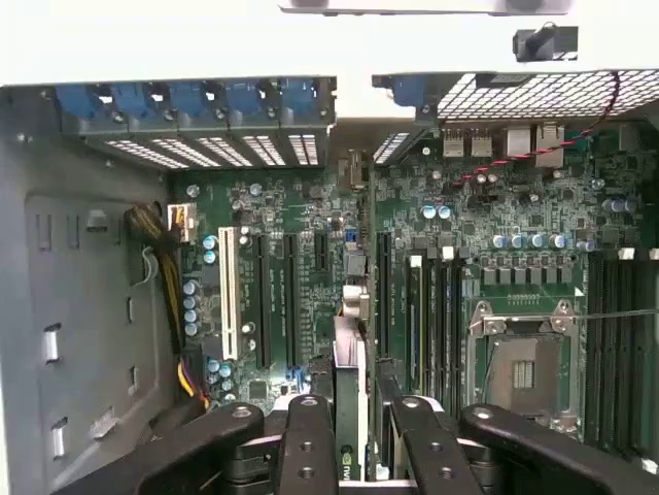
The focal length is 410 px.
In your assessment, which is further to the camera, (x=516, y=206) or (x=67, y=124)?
(x=516, y=206)

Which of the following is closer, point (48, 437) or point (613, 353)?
point (48, 437)

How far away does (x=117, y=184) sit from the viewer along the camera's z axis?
208mm

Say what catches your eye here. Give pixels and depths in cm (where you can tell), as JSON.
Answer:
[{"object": "thin dark gpu card", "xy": [349, 402]}, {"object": "green motherboard", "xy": [310, 279], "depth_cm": 27.4}]

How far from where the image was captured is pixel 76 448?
17.2cm

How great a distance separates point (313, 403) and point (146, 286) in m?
0.168

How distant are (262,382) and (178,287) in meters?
0.085

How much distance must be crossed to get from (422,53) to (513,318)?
205mm

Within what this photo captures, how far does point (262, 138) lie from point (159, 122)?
1.67 inches

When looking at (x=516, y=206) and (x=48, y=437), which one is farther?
(x=516, y=206)

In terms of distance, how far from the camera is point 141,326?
0.232 meters

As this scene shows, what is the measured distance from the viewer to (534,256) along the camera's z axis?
274mm

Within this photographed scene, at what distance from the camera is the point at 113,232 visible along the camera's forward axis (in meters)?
0.203

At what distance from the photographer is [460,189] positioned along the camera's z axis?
0.865ft

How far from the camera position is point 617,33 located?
0.120 m

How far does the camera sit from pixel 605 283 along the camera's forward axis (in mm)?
273

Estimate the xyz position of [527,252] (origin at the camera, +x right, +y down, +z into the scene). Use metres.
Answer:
(0.135, 0.000, 0.273)

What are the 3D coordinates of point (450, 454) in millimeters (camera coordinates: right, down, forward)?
(24, 40, 80)
